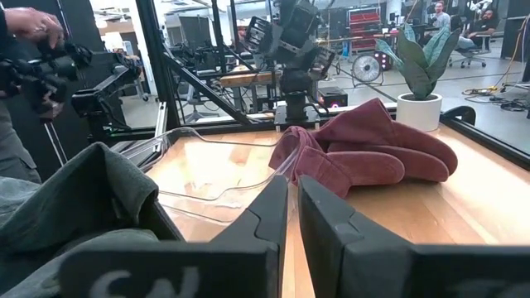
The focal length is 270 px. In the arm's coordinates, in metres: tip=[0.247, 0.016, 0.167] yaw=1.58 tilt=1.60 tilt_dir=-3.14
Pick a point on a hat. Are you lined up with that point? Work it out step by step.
Hat: at (373, 149)
Spot straight below the gripper: below the picture
Gap right in the picture ≈ 0.139 m
Gap up in the picture ≈ 0.267 m
Picture right, in the arm's axes = (cos(yaw), sin(yaw)) = (cos(1.58), sin(1.58)) = (-0.009, 1.000)
Picture up, in the arm's axes = (-sin(yaw), cos(yaw)) = (-1.000, -0.009)
Move = gap right × picture right + gap up × picture up = 0.139 × (-0.009, 1.000) + 0.267 × (-1.000, -0.009) = (-0.268, 0.137) m
Target = tip + move = (0.247, 0.016) + (-0.268, 0.137) = (-0.021, 0.153) m
Distance to move = √((-0.268)² + 0.137²) = 0.301 m
Lined up (within 0.02 m)? 0.301 ≥ 0.02, so no
